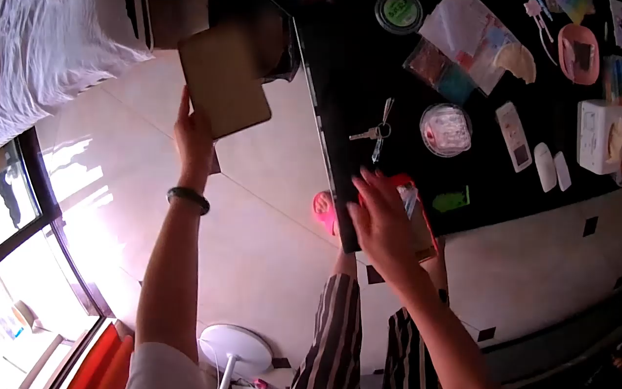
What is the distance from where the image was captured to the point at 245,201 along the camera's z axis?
3.625ft

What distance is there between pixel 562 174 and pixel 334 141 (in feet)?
1.871

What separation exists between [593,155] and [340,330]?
72.4cm

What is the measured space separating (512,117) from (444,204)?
245 millimetres

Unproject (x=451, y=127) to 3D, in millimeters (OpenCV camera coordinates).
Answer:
(250, -121, 491)

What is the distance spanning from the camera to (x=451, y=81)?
50.9 centimetres

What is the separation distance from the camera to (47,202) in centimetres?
117.2

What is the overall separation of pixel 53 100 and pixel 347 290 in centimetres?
98.1

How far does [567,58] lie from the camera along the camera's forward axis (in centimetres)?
42.7

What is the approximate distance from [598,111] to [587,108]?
3.3cm

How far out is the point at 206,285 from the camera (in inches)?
49.71

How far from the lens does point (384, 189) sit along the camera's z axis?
1.375 ft

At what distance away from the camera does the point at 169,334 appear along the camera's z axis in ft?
1.004

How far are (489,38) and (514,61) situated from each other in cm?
7.4

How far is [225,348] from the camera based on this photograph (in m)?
1.350

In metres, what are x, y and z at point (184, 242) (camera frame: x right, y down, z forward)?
(-0.160, 0.060, 0.356)

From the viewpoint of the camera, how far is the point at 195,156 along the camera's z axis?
0.420 meters

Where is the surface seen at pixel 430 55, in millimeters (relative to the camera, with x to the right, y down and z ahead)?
(223, -263, 496)
